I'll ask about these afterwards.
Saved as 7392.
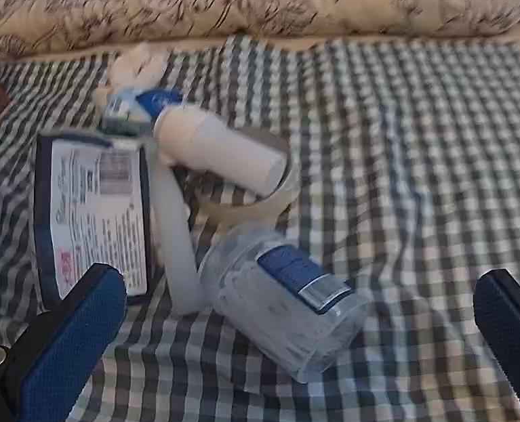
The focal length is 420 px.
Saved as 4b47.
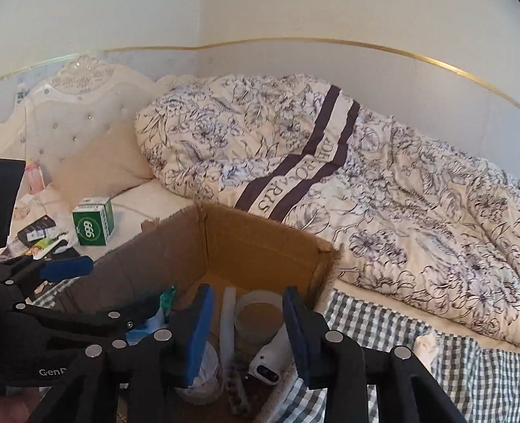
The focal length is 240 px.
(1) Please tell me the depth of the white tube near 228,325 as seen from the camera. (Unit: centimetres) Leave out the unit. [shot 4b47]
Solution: 30.3
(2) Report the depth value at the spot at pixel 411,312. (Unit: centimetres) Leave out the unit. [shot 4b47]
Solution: 32.6
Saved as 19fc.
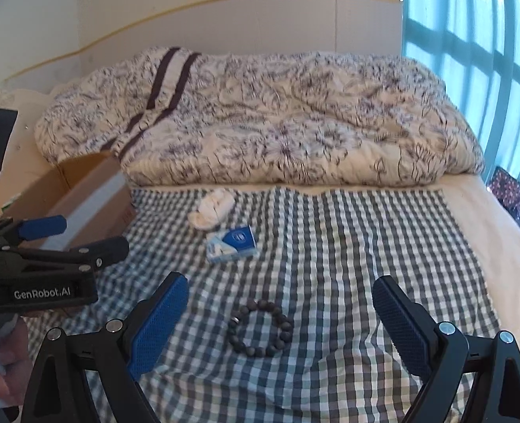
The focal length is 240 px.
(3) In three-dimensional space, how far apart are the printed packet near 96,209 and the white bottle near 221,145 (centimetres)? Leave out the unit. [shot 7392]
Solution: 9.4
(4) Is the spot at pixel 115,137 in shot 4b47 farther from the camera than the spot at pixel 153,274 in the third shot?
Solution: yes
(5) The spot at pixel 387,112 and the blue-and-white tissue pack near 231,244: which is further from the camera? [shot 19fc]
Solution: spot at pixel 387,112
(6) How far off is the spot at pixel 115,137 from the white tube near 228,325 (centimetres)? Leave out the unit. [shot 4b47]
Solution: 78.1
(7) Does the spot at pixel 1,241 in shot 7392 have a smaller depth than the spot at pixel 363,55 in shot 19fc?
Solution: yes
